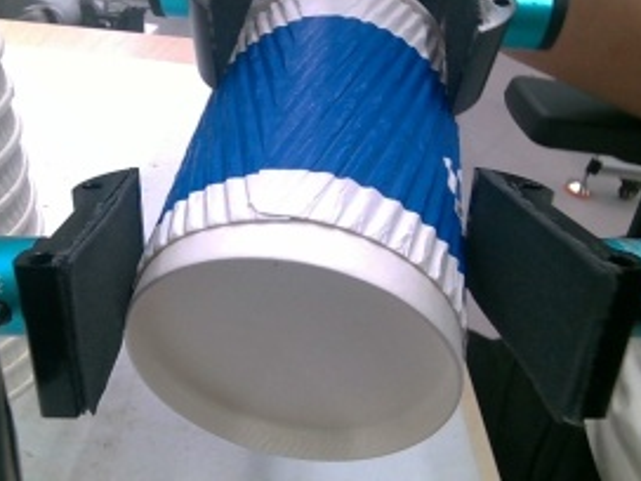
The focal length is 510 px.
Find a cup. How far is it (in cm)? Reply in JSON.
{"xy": [295, 319], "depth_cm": 7.9}
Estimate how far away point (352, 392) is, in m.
0.086
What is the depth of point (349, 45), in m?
0.131
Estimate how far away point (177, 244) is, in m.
0.082
